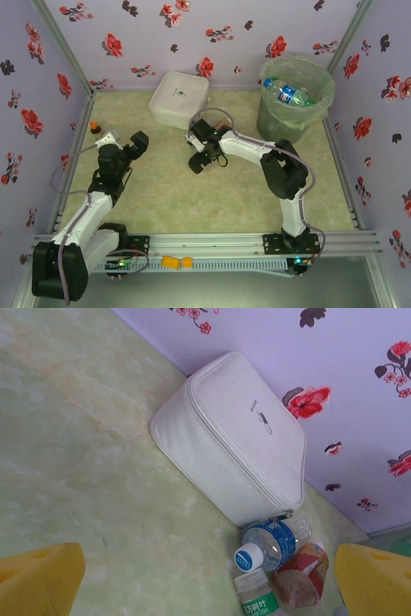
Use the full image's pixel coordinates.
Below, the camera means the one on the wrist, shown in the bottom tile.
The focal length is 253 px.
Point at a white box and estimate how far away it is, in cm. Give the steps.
Location: (237, 436)
Edge pixels: (184, 381), (289, 509)
Size in pixels = sqrt((289 - 184)**2 + (509 - 381)**2) = 166 px
Physical size ~ 21.0 cm
Depth = focal length * physical size / size in pixels = 253 * 21.0 / 166 = 32.0 cm
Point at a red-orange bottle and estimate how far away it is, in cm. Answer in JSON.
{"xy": [302, 574], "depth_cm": 34.4}
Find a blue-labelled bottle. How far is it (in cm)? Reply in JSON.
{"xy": [276, 540], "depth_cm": 32.6}
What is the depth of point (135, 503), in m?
0.279
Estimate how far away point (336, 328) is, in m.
0.430
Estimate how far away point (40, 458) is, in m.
0.232
